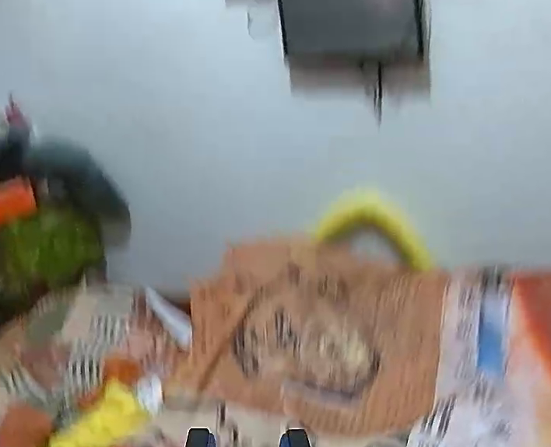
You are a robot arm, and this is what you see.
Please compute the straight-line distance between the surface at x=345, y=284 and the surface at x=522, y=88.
2.9 feet
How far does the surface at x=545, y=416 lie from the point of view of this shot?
1.6 feet
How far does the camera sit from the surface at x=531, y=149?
4.1 feet
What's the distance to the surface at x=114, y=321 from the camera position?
3.6 feet
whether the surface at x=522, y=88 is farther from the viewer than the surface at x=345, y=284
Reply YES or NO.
YES
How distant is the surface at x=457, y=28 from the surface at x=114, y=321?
4.0 feet
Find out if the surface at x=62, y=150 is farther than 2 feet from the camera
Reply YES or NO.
YES
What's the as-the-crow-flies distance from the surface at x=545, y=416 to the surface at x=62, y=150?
5.3 feet
